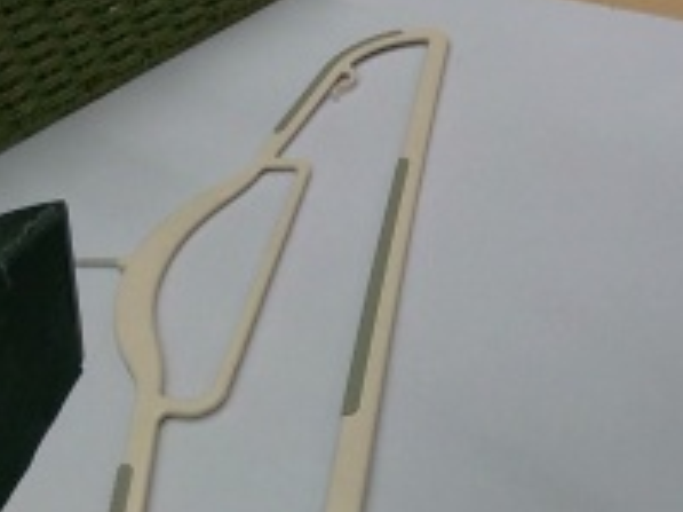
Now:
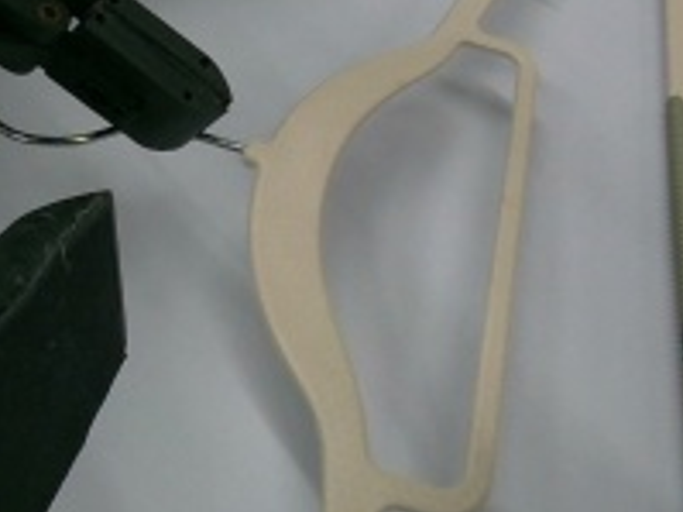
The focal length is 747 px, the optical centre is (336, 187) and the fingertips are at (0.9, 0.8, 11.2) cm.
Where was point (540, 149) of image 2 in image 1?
[302, 208]
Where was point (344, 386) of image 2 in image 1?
[154, 360]
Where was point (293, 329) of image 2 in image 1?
[129, 341]
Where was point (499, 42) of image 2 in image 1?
[289, 163]
